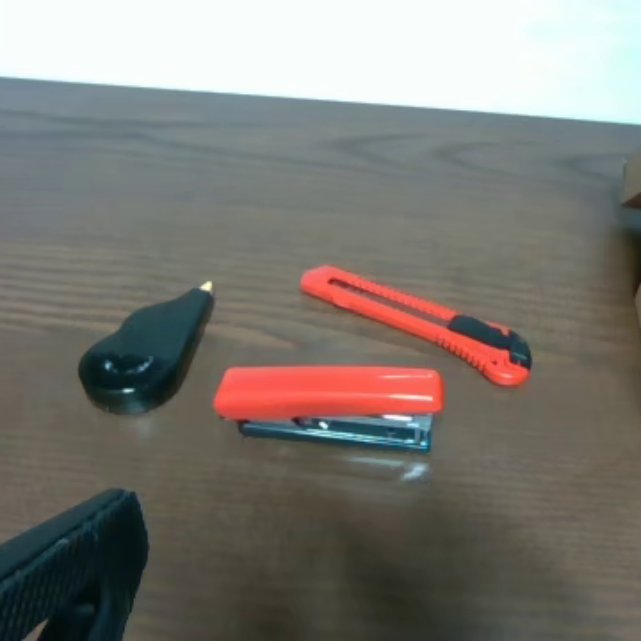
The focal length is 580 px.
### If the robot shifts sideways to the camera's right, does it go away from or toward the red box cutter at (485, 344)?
toward

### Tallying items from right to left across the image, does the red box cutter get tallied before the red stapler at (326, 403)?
yes

